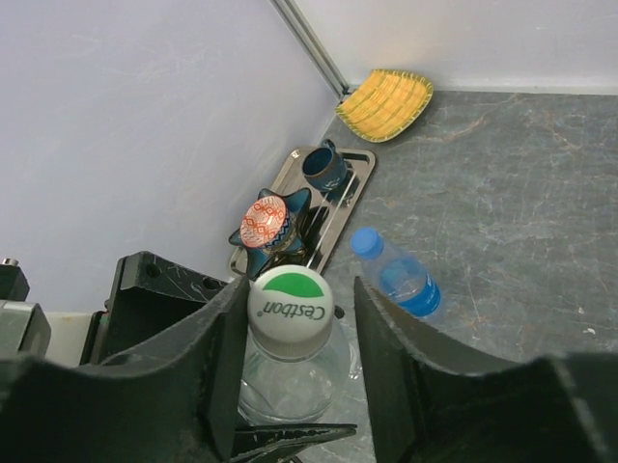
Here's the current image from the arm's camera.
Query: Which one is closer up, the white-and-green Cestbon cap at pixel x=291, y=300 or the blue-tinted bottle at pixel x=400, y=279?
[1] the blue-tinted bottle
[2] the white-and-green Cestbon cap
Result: [2] the white-and-green Cestbon cap
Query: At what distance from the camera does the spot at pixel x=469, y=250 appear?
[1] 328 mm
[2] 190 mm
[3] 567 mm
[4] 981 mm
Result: [3] 567 mm
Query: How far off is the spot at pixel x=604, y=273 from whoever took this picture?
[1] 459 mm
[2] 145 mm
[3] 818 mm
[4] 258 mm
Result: [1] 459 mm
